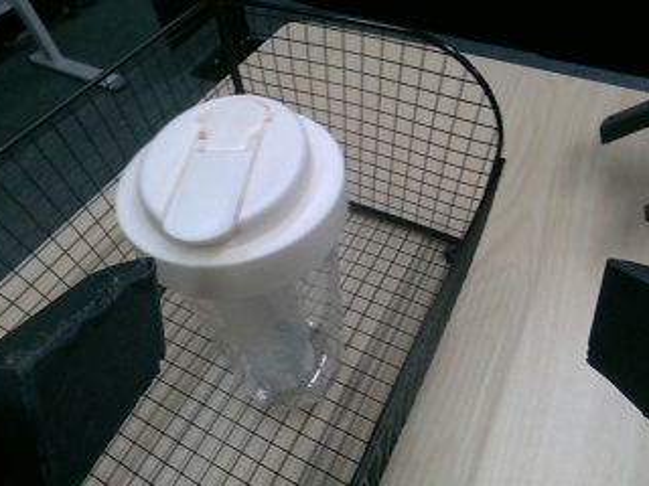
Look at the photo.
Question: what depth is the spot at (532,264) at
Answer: ~0.338 m

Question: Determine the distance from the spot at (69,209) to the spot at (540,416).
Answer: ~1.394 m

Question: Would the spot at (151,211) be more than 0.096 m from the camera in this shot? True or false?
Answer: True

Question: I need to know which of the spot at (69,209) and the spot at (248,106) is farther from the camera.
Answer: The spot at (69,209)

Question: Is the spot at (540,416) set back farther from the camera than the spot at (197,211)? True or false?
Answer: True

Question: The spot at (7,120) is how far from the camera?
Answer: ~1.668 m

